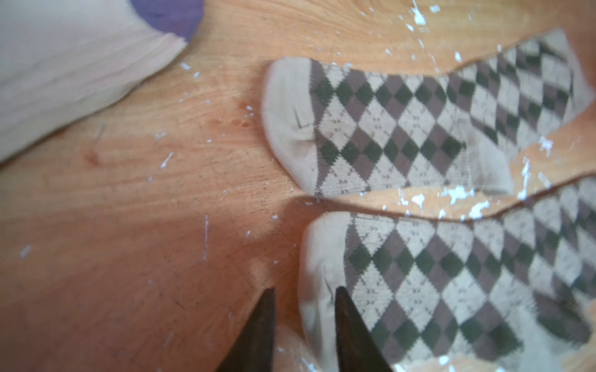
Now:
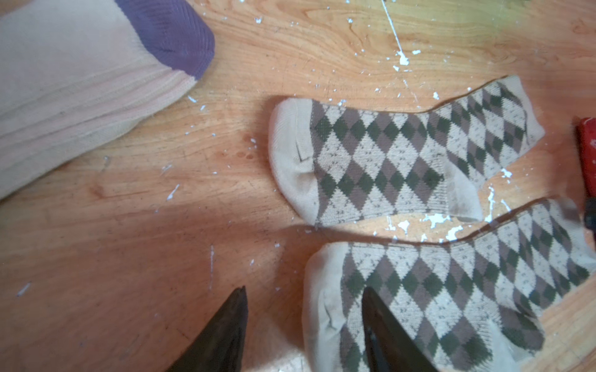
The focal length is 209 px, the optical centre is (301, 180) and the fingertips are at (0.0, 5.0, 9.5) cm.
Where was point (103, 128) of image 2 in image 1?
[94, 92]
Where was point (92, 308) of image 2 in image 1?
[89, 271]
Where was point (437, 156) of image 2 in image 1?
[459, 122]
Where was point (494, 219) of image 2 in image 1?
[529, 194]
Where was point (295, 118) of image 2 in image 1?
[291, 79]
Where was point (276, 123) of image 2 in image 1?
[268, 82]
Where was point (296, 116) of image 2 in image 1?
[292, 76]
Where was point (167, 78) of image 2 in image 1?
[156, 41]
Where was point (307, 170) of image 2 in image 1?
[306, 138]
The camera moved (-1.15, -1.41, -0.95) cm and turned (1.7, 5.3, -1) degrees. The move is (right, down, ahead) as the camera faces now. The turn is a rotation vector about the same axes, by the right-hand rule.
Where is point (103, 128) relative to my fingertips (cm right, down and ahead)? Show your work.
Match in image 1: (94, 92)
Lens distortion: small
Corrected for the turn = (94, 92) rotated by (-1.7, -5.3, 1) degrees = (57, 86)
Parallax in x = 57 − 103 = -46 px
Pixels from centre = 57 − 301 = -244 px
Depth = (focal length × move right − pixels from centre × move ahead) ÷ parallax = (209 × (-1.15) − (-244) × (-0.95)) ÷ (-46) = (-240.35 − 231.8) ÷ (-46) = -472.15 ÷ (-46) = 10.3 cm
Right of the camera ≈ -9.8 cm
Down from the camera ≈ -2.4 cm
From the fingertips = (right, down, depth) − fingertips = (-9.8, -2.4, 10.3) − (0.0, 5.0, 9.5) = (-9.8, -7.4, 0.8) cm
Is that point where the fingertips would close? no
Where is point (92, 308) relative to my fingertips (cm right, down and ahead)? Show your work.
Match in image 1: (89, 271)
Lens distortion: small
Corrected for the turn = (89, 271) rotated by (-1.7, -5.3, 1) degrees = (40, 285)
Parallax in x = 40 − 92 = -52 px
Pixels from centre = 40 − 301 = -261 px
Depth = (focal length × move right − pixels from centre × move ahead) ÷ parallax = (209 × (-1.15) − (-261) × (-0.95)) ÷ (-52) = (-240.35 − 247.95) ÷ (-52) = -488.3 ÷ (-52) = 9.4 cm
Right of the camera ≈ -9.4 cm
Down from the camera ≈ 5.4 cm
From the fingertips = (right, down, depth) − fingertips = (-9.4, 5.4, 9.4) − (0.0, 5.0, 9.5) = (-9.4, 0.4, -0.1) cm
Is that point where the fingertips would close? no
